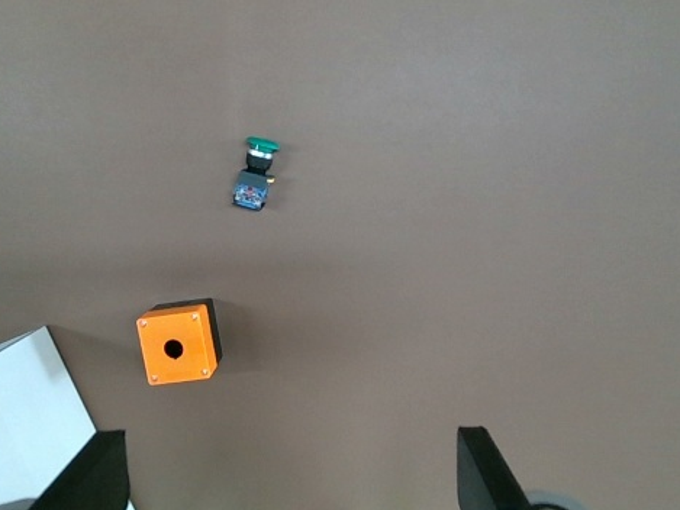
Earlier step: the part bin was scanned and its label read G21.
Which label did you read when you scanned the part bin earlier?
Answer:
The part bin's label read G21.
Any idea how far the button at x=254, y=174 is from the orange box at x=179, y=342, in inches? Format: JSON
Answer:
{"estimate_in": 8.1}
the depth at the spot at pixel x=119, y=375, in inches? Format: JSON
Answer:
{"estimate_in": 27.4}
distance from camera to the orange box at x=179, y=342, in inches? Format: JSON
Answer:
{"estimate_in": 24.7}
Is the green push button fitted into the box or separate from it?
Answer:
The green push button is separate from the box, lying on the surface.
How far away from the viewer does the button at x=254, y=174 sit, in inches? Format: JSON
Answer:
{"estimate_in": 24.6}
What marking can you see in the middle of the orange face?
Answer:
There is a round black hole in the middle of it.
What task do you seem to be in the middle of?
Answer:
Push button assembly
